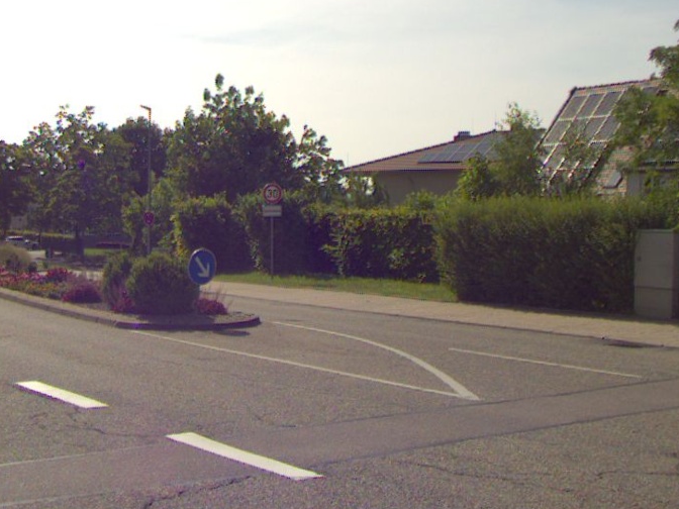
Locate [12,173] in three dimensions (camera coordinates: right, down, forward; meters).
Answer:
(-24.27, -5.88, 71.33)

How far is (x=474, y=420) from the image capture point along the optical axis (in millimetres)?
8744

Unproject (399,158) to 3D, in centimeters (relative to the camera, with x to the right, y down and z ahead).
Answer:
(398, -667, 7443)

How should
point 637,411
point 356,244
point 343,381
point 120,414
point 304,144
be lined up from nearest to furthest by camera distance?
point 120,414
point 637,411
point 343,381
point 356,244
point 304,144

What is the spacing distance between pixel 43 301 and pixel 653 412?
527 inches

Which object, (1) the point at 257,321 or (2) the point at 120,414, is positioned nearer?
(2) the point at 120,414

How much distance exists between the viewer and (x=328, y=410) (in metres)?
8.94

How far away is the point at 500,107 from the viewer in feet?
110

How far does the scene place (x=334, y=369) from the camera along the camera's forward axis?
1141 cm

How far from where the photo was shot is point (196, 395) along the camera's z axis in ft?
30.6

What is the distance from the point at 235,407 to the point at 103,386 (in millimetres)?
1518

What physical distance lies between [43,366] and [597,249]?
12.1 metres

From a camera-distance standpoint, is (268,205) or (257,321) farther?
(268,205)

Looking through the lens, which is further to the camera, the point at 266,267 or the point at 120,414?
the point at 266,267

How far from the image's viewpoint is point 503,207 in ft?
71.4

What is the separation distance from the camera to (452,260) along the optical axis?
2308 centimetres

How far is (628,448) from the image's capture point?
26.0ft

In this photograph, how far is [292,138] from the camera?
4853cm

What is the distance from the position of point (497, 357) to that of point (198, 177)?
3331 cm

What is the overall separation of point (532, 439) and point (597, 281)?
1206 cm

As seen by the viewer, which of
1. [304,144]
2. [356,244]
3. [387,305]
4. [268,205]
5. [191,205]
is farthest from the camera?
[304,144]

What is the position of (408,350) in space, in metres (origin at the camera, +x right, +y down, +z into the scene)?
(0.83, 1.19, 13.32)

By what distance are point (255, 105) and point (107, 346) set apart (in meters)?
34.1
